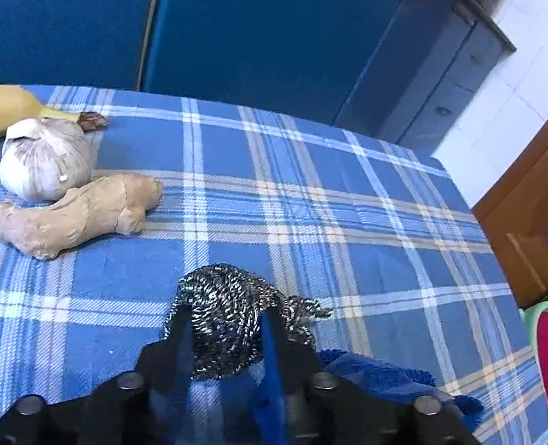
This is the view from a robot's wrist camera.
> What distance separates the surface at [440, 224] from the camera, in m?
0.283m.
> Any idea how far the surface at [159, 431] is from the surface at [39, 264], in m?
0.113m.
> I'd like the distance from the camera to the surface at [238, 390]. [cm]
13.5cm.
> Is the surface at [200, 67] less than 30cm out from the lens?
No.
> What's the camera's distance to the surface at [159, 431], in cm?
6.1cm.
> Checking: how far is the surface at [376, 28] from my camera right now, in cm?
57.1cm.
